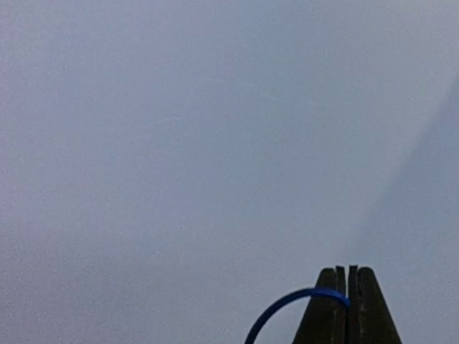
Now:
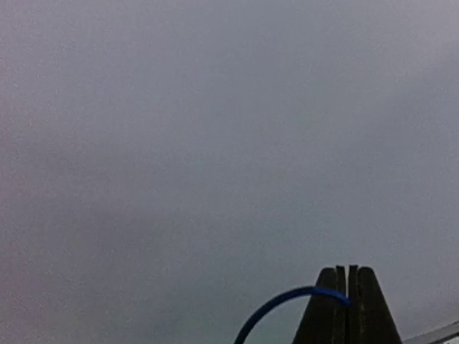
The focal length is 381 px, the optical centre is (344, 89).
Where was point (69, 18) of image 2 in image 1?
[62, 308]
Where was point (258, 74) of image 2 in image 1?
[190, 317]
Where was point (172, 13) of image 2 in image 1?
[123, 296]
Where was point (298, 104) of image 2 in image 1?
[224, 327]
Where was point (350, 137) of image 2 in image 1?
[270, 336]
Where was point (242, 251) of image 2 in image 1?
out of view
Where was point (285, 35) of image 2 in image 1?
[200, 291]
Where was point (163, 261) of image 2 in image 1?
out of view
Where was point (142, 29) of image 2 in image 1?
[108, 308]
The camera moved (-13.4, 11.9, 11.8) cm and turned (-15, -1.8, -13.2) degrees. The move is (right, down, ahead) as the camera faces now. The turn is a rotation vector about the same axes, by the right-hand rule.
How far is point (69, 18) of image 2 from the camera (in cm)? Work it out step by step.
Same point in image 1: (62, 308)
Lens distortion: too large to triangulate
Estimated depth ≈ 19.3 cm
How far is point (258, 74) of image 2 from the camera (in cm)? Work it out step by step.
Same point in image 1: (190, 317)
Lens distortion: too large to triangulate
Estimated depth ≈ 27.3 cm
